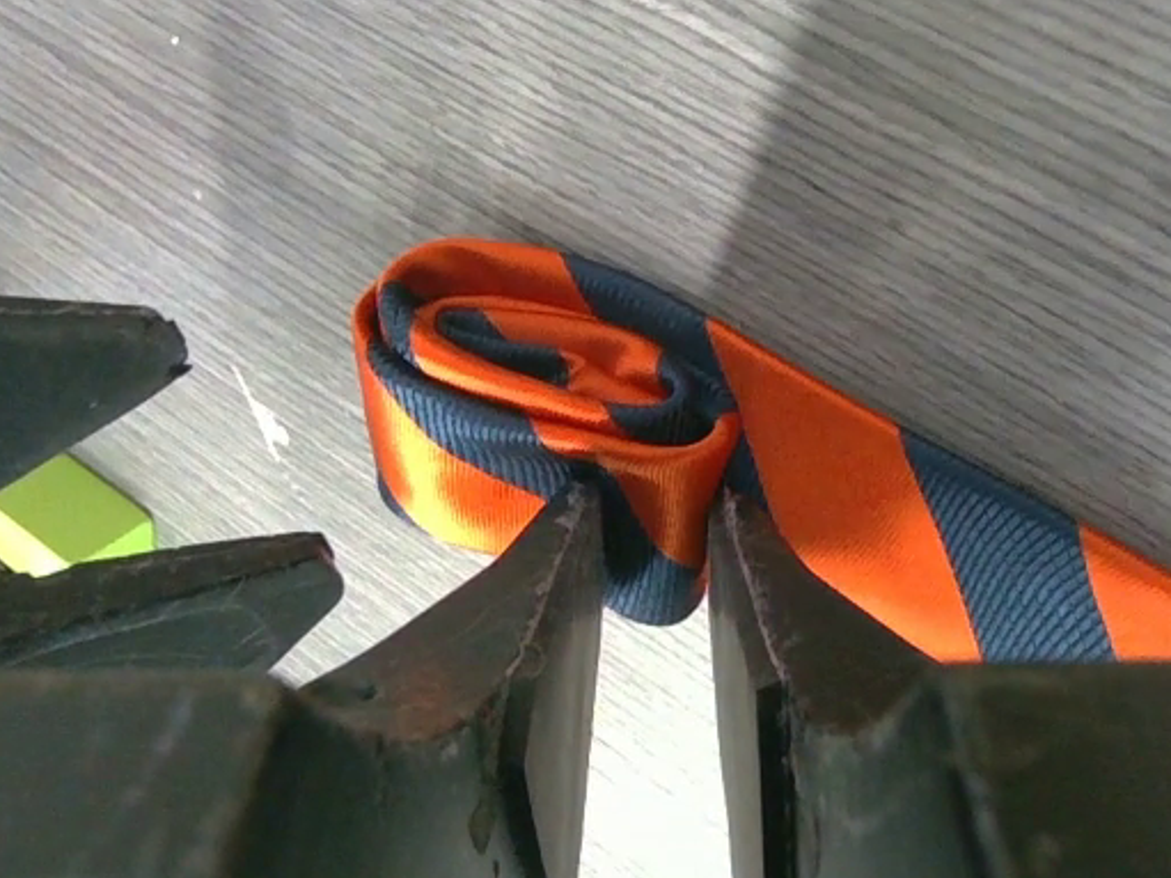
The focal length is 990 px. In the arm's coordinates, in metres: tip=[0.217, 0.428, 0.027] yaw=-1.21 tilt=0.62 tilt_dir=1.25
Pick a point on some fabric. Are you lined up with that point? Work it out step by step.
Fabric: at (553, 377)
Where the gripper would land if it went straight down: (653, 503)
Error right in the picture ≈ -0.012 m
Error up in the picture ≈ 0.023 m
Picture right, in the arm's axes = (cos(yaw), sin(yaw)) = (cos(-1.21), sin(-1.21)) = (0.353, -0.936)
Picture up, in the arm's axes = (-sin(yaw), cos(yaw)) = (0.936, 0.353)
Move = error right * picture right + error up * picture up = -0.012 * (0.353, -0.936) + 0.023 * (0.936, 0.353) = (0.017, 0.019) m
New position = tip + move = (0.217, 0.428) + (0.017, 0.019) = (0.234, 0.447) m
Length of the move = sqrt(0.017^2 + 0.019^2) = 0.025 m
Lined up (within 0.02 m)? 0.025 >= 0.02, so no
